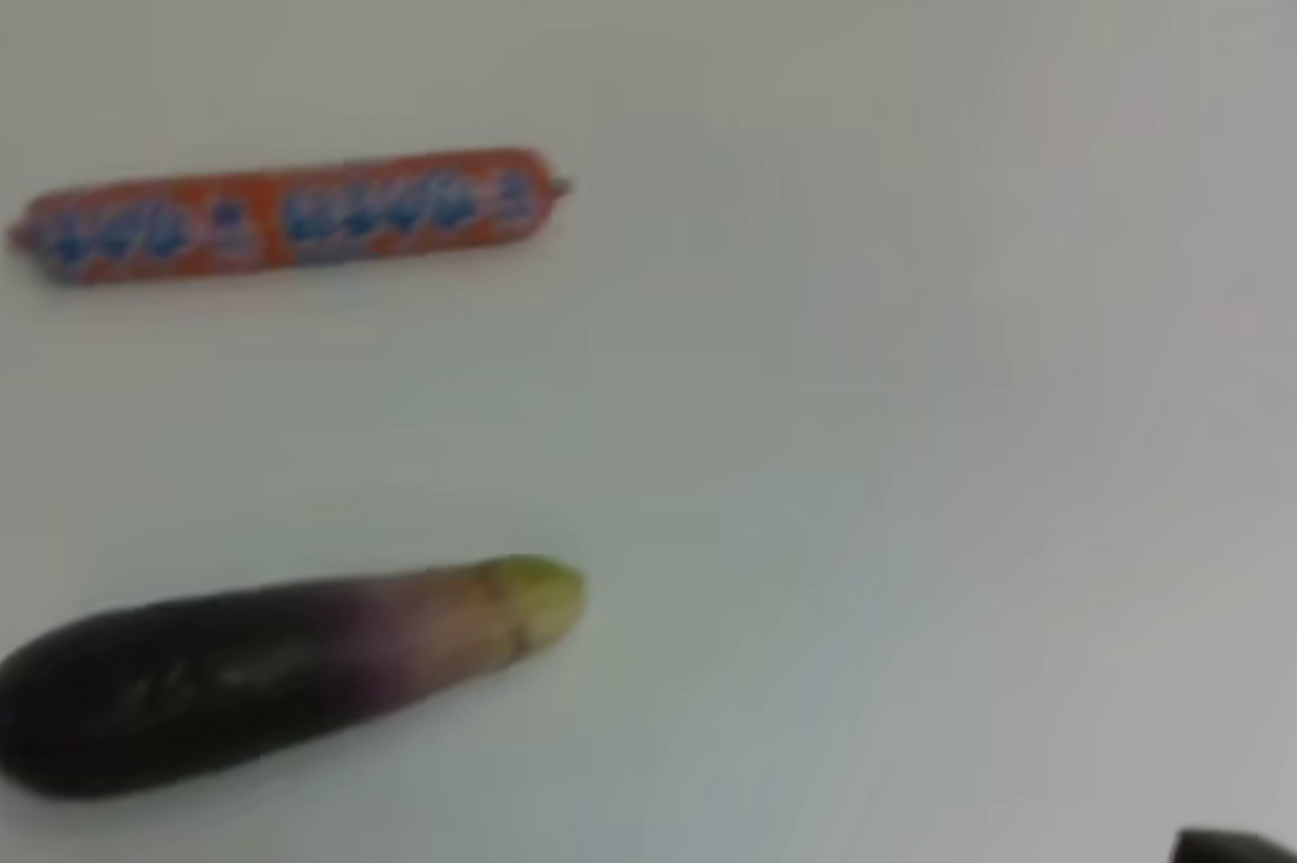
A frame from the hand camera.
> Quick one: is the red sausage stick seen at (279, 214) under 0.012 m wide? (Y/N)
N
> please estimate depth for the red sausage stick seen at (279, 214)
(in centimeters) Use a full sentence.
Measured from the camera, the red sausage stick seen at (279, 214) is 50.5 cm away.
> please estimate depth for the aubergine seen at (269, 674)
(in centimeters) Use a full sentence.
The aubergine seen at (269, 674) lies at roughly 40.0 cm from the camera.
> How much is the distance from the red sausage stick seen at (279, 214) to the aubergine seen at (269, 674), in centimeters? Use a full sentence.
The distance from the red sausage stick seen at (279, 214) to the aubergine seen at (269, 674) is 17.7 cm.
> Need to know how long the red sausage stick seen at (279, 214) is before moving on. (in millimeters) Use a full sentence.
At full length, the red sausage stick seen at (279, 214) measures close to 184 mm.
